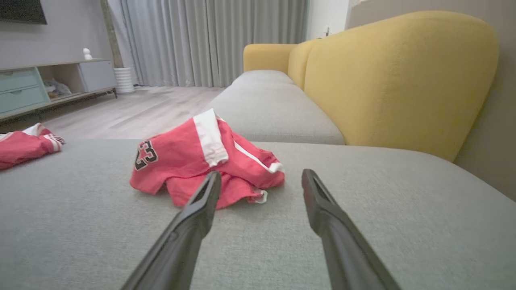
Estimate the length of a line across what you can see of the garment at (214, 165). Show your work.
True size ≈ 16.9 cm
Endpoints: (149, 139), (269, 187)
Size in pixels = √((269 − 149)² + (187 − 139)²) = 129 px
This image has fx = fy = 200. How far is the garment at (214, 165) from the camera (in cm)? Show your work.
Distance from the camera = focal length × true size / size in pixels = 200 × 16.9 / 129 = 26.2 cm
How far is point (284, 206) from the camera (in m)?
0.262
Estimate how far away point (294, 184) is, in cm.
30.2
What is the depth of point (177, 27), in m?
3.174
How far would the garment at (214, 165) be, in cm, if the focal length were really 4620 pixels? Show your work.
Distance from the camera = focal length × true size / size in pixels = 4620 × 16.9 / 129 = 605.3 cm
